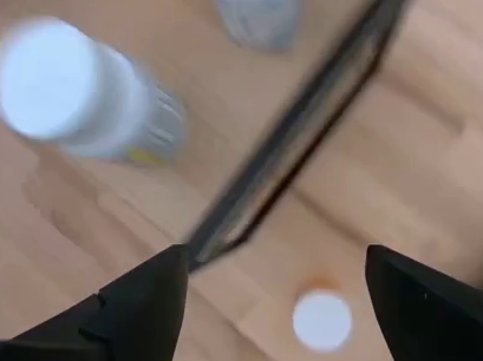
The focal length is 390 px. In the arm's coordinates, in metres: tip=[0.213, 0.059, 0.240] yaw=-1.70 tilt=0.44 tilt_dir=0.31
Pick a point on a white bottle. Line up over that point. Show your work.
White bottle: at (76, 96)
Going straight down, the gripper lands at: (308, 223)
Offset right in the image ≈ -0.074 m
Offset up in the image ≈ 0.054 m
Image right, in the arm's axes = (cos(yaw), sin(yaw)) = (cos(-1.70), sin(-1.70)) = (-0.129, -0.992)
Image up, in the arm's axes = (-sin(yaw), cos(yaw)) = (0.992, -0.129)
Move = offset right * image right + offset up * image up = -0.074 * (-0.129, -0.992) + 0.054 * (0.992, -0.129) = (0.063, 0.066) m
Target = tip + move = (0.213, 0.059) + (0.063, 0.066) = (0.276, 0.125) m
Distance to move = sqrt(0.063^2 + 0.066^2) = 0.091 m
Lined up already (within 0.02 m)? 0.091 >= 0.02, so no
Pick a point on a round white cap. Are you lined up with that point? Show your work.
Round white cap: at (322, 316)
Going straight down, the gripper lands at: (308, 223)
Offset right in the image ≈ 0.013 m
Offset up in the image ≈ -0.069 m
Image right, in the arm's axes = (cos(yaw), sin(yaw)) = (cos(-1.70), sin(-1.70)) = (-0.129, -0.992)
Image up, in the arm's axes = (-sin(yaw), cos(yaw)) = (0.992, -0.129)
Move = offset right * image right + offset up * image up = 0.013 * (-0.129, -0.992) + (-0.069) * (0.992, -0.129) = (-0.070, -0.004) m
Target = tip + move = (0.213, 0.059) + (-0.070, -0.004) = (0.143, 0.055) m
Distance to move = sqrt((-0.070)^2 + (-0.004)^2) = 0.070 m
Lined up (within 0.02 m)? 0.070 >= 0.02, so no
